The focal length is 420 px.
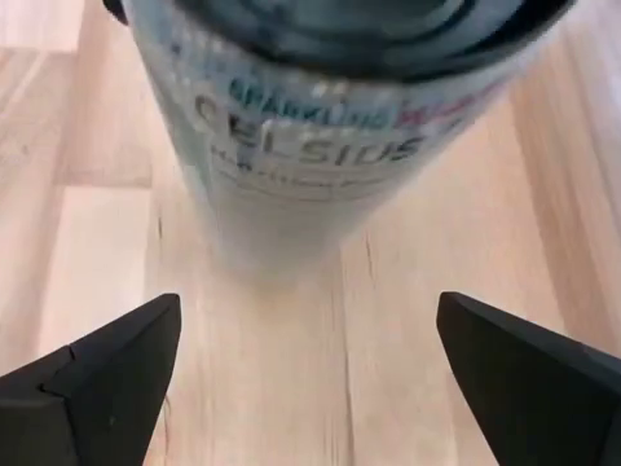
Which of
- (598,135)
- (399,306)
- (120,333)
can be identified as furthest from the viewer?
(598,135)

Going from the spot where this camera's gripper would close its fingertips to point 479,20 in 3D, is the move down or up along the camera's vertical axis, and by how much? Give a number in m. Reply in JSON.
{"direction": "up", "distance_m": 0.046}

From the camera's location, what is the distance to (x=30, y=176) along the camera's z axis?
0.188 metres

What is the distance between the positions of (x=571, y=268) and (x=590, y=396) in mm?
190

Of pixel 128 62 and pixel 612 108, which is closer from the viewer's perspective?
pixel 128 62

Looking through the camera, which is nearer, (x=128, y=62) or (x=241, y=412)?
(x=241, y=412)

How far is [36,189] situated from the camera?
0.186 meters

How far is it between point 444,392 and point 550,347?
0.429ft

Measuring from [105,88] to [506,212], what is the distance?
222 mm

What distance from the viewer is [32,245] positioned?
178 mm

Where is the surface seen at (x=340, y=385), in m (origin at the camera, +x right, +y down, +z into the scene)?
(0.013, 0.067, 0.186)

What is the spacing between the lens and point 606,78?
285 millimetres

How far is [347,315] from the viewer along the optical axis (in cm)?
19.7

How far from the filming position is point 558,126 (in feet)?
0.862

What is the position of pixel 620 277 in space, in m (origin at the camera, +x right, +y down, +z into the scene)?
(0.163, 0.024, 0.235)

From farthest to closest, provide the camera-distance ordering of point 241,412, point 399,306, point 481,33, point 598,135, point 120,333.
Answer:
point 598,135 → point 399,306 → point 241,412 → point 120,333 → point 481,33

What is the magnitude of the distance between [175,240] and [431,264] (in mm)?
125

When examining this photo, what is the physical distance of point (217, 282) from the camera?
0.190m

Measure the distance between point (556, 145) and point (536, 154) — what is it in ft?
0.054

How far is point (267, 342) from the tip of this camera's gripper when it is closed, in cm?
8.4

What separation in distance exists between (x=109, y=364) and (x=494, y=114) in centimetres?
25.2

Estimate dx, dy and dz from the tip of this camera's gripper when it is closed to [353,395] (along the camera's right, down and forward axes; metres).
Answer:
(0.017, 0.052, 0.076)

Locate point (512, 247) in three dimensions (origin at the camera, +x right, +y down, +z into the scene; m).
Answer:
(0.105, 0.008, 0.228)

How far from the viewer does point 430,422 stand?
0.620 ft

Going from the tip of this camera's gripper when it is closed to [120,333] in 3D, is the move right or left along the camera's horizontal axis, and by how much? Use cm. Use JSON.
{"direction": "left", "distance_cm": 3.8}

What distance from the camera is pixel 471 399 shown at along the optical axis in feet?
0.314

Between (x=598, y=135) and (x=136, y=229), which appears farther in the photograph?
(x=598, y=135)
